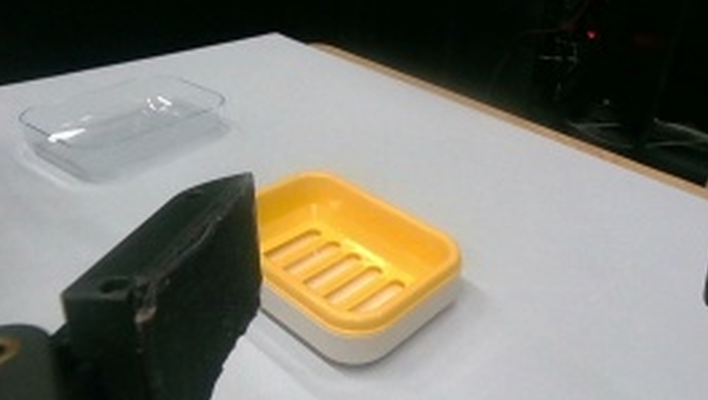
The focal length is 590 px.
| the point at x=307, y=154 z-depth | 48 cm |
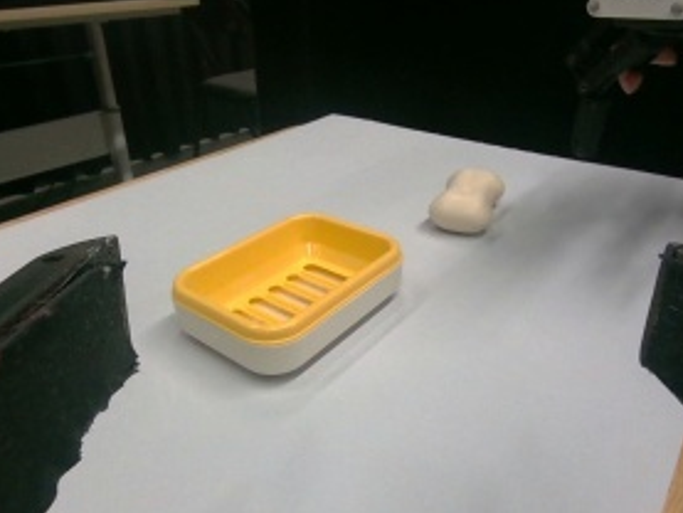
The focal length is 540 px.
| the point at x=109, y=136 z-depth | 171 cm |
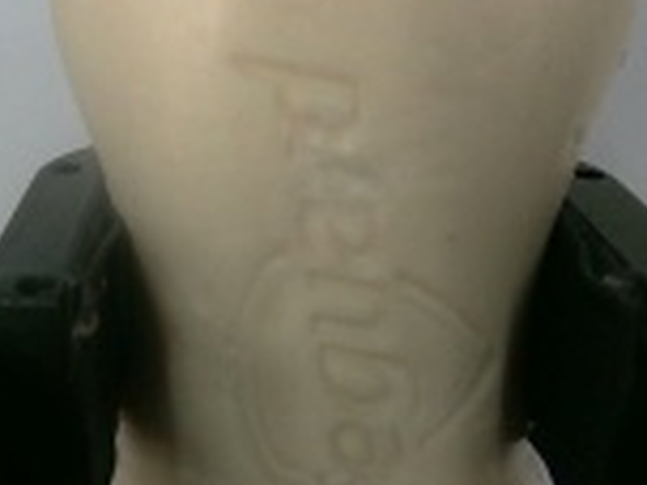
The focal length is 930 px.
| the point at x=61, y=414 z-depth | 7 cm |
